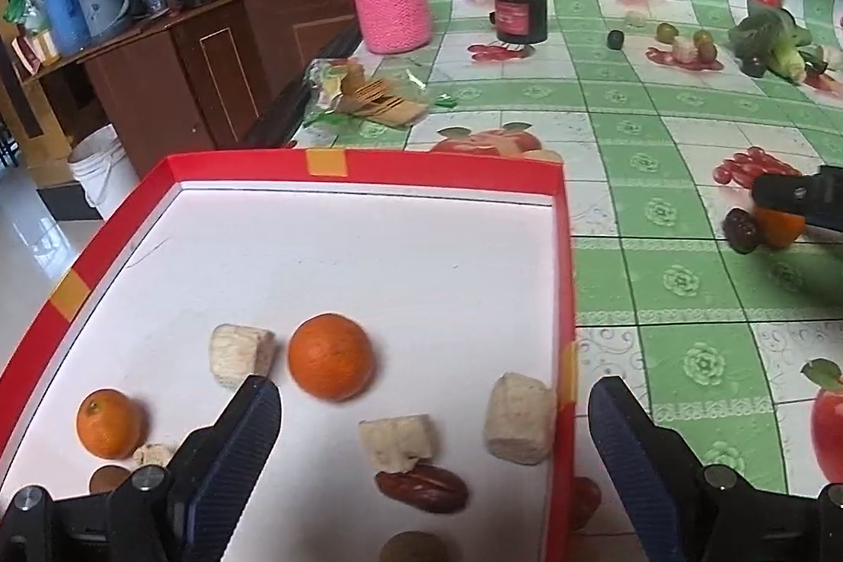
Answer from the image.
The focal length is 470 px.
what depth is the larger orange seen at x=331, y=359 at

16.1 centimeters

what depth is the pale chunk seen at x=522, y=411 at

14.8 centimeters

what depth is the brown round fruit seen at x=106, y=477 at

13.0 centimeters

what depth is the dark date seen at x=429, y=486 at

13.9 centimeters

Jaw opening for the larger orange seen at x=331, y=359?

3.3 centimeters

